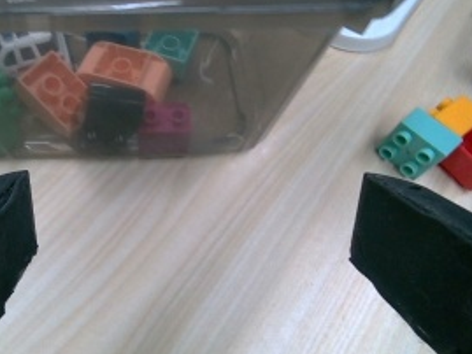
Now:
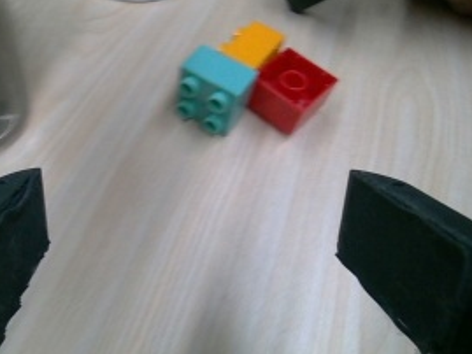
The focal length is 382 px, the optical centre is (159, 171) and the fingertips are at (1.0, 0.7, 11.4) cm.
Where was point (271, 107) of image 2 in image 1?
[458, 166]
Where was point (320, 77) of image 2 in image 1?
out of view
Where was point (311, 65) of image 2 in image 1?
out of view
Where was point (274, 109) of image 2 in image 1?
[461, 168]
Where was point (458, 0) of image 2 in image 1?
out of view
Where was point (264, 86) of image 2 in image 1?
[462, 150]
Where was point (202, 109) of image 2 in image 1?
[403, 156]
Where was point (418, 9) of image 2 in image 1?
out of view
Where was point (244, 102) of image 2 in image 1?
[440, 158]
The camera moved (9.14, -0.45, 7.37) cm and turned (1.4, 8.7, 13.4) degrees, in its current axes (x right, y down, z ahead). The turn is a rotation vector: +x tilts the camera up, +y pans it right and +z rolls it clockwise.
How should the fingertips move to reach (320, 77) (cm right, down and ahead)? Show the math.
Match in image 1: out of view, so can't triangulate
Estimated depth ≈ 19.2 cm
Right of the camera = (x - centre x) · depth / focal length = (320 - 159) · 19.2 / 382 = 8.1 cm
Down from the camera = (y - centre y) · depth / focal length = (77 - 171) · 19.2 / 382 = -4.7 cm
Offset = (right, down, depth) - fingertips = (8.1, -4.7, 19.2) - (1.0, 0.7, 11.4) = (7.1, -5.4, 7.8) cm
Would the fingertips close on that exact spot? no
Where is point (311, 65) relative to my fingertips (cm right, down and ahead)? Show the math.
Match in image 1: out of view, so can't triangulate
Estimated depth ≈ 19.4 cm
Right of the camera = (x - centre x) · depth / focal length = (311 - 159) · 19.4 / 382 = 7.7 cm
Down from the camera = (y - centre y) · depth / focal length = (65 - 171) · 19.4 / 382 = -5.4 cm
Offset = (right, down, depth) - fingertips = (7.7, -5.4, 19.4) - (1.0, 0.7, 11.4) = (6.7, -6.1, 8.0) cm
Would the fingertips close on that exact spot? no
